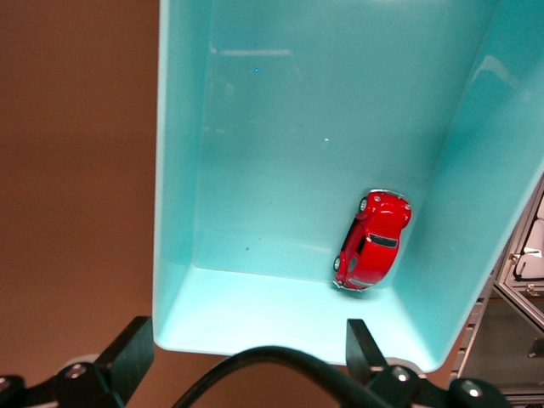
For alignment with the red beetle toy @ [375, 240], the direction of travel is right.
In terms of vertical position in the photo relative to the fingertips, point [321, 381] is further down.
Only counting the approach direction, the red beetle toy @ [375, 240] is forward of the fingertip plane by 13.5 centimetres.
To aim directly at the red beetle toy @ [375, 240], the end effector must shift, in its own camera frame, up.
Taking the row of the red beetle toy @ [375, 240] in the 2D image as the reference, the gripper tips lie below it.
